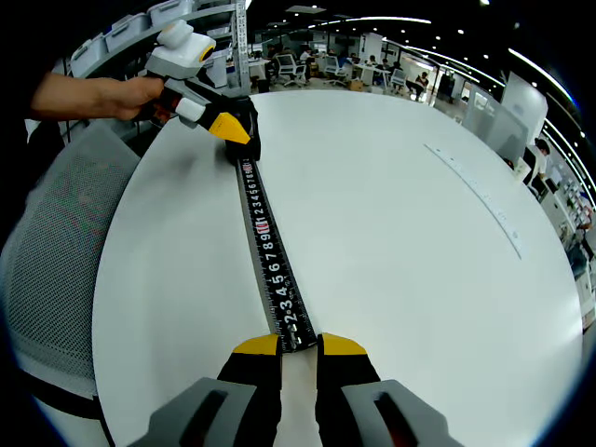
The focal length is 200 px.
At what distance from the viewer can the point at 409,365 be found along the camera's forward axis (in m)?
0.110

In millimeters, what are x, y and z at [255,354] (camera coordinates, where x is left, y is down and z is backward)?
(21, 54, -78)

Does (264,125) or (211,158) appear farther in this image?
(264,125)

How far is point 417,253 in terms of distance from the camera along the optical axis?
6.58 inches

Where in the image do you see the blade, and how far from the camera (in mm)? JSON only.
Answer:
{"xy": [270, 251], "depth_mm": 153}

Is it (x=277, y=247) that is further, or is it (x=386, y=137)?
(x=386, y=137)

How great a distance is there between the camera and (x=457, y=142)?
38.0 cm

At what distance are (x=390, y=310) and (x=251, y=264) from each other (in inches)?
4.65

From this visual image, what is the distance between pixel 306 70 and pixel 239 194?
5083mm

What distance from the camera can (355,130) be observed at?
0.318m

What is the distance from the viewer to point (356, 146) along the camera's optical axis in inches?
11.00

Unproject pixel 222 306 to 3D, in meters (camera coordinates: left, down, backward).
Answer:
(0.060, 0.054, -0.136)

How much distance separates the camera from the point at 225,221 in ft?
0.605

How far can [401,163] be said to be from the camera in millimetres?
260

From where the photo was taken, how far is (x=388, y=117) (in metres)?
0.399

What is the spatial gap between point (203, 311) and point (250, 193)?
0.399 feet

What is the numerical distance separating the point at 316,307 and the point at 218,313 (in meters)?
0.074

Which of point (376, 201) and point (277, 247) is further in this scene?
point (376, 201)
